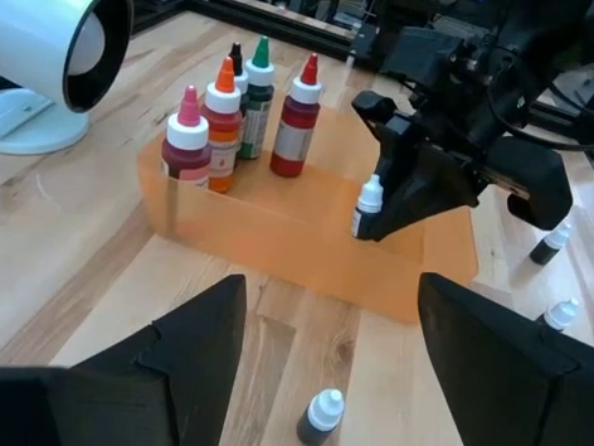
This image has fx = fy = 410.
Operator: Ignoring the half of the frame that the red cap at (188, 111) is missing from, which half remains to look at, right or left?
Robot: left
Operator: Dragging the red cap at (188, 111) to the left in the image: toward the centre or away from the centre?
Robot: away from the centre
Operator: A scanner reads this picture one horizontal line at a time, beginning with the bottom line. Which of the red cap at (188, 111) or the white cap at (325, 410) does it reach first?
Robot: the white cap
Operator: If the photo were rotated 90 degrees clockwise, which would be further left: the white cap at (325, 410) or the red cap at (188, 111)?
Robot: the white cap
